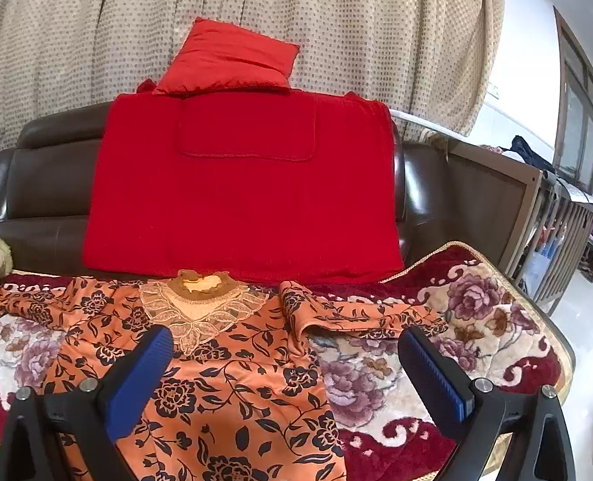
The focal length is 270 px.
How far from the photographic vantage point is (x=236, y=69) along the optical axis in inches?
26.90

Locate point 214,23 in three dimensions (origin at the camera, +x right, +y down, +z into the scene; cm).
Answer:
(-28.3, -79.8, 72.6)

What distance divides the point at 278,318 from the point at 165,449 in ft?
0.982

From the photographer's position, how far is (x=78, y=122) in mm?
578

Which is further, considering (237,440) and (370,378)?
(370,378)

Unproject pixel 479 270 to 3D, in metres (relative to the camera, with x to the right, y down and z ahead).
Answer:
(0.459, 0.072, 0.569)

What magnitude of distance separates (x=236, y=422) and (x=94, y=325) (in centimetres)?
30.7

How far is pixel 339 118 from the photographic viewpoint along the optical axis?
748mm

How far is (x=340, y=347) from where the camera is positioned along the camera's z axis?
17.80 inches

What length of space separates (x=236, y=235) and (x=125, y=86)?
731 mm

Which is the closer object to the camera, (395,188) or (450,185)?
(395,188)

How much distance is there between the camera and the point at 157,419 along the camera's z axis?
24.9 cm

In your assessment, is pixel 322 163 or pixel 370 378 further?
pixel 322 163

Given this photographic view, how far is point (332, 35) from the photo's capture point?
2.833ft

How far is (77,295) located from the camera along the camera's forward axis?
0.414 m

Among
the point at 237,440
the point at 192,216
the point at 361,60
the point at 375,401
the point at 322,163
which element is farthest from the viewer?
the point at 361,60

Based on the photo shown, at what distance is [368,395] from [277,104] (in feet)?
2.389

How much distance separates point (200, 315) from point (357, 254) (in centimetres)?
41.8

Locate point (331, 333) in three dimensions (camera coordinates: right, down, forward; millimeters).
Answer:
(66, 170, 479)

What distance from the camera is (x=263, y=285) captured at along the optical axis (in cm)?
61.0

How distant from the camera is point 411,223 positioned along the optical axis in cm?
86.3

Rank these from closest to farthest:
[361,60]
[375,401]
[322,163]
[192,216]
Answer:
[375,401], [192,216], [322,163], [361,60]

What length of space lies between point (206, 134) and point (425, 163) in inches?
30.30
